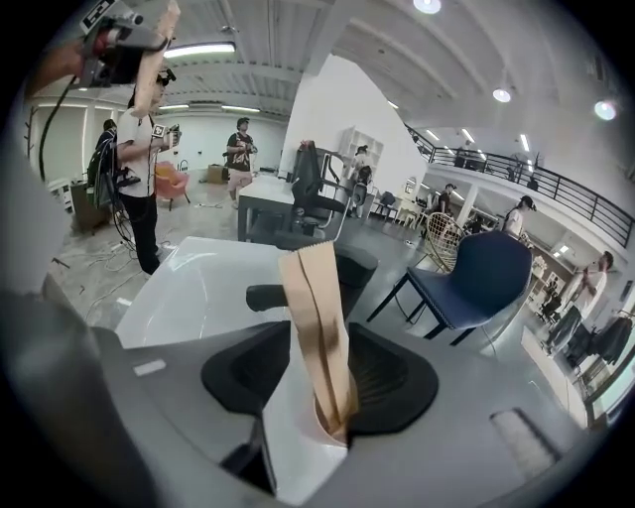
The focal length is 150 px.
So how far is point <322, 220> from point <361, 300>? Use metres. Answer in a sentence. The segment joining point <322, 220> and point <361, 300> has a length of 1.555m.
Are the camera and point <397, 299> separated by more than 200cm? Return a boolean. false
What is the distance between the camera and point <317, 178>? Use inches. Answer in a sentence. In camera coordinates, point <317, 178> has a depth of 52.6in.
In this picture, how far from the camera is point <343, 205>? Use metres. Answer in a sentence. Along the camera's viewing axis, point <343, 205> is 1.663m out.
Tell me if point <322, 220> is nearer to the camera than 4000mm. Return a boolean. true
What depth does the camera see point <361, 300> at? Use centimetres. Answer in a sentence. From the lens, point <361, 300> is about 104.2cm away.
